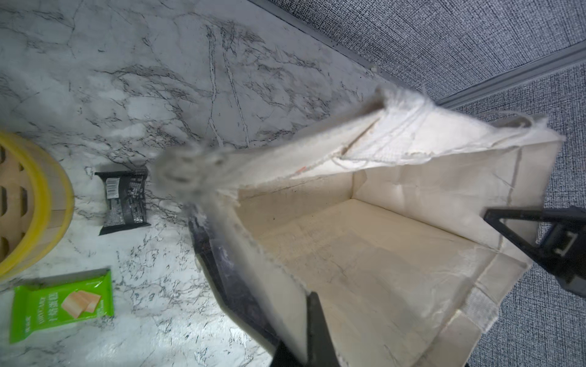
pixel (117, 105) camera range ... 11 inches.
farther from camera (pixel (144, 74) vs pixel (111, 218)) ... Pixel (144, 74).
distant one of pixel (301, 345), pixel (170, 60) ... Pixel (170, 60).
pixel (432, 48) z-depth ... 20 inches.
